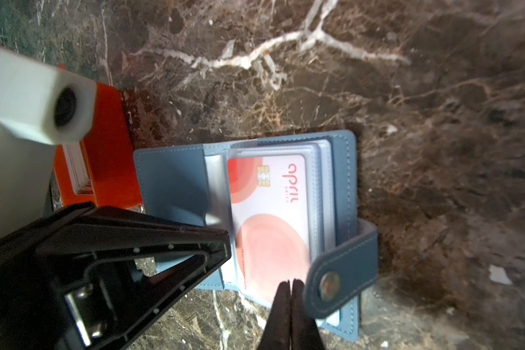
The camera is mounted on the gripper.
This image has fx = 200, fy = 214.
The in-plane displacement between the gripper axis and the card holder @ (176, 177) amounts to 7.8 cm to the left and 2.0 cm up.
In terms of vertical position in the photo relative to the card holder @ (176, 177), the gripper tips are further down.
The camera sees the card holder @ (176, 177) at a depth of 14.6 cm.
